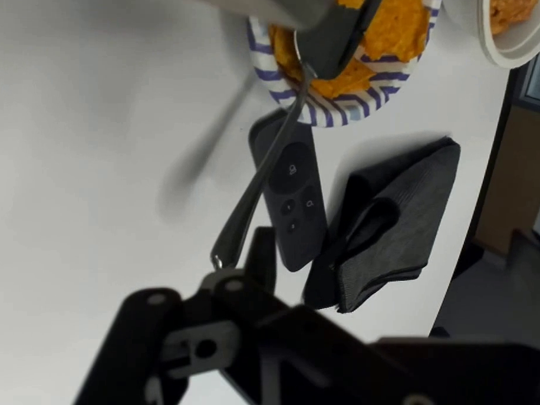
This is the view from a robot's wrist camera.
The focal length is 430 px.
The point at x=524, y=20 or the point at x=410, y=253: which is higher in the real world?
The point at x=524, y=20.
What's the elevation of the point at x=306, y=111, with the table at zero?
3.7 cm.
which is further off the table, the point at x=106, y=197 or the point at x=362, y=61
The point at x=362, y=61.
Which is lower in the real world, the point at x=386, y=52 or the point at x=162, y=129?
The point at x=162, y=129.
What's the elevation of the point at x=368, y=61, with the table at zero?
2.5 cm.
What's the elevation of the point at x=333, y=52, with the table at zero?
3.1 cm.
